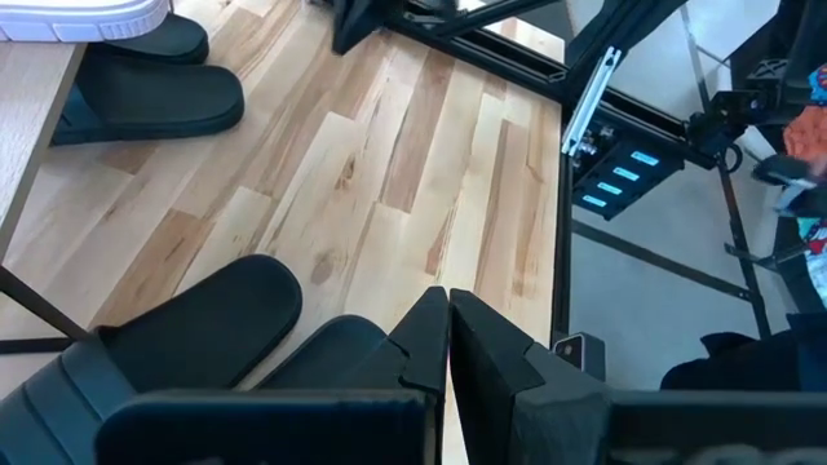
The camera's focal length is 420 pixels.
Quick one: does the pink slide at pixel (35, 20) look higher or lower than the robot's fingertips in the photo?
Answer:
higher
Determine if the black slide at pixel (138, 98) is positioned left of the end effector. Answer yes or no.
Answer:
yes
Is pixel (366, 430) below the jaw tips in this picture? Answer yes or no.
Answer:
yes
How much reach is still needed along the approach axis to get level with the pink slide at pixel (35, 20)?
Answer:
18.5 cm
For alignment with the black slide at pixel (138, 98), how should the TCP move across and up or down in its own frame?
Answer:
left by 28.9 cm, up by 4.3 cm
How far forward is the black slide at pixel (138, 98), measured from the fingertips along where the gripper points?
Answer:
33.8 cm
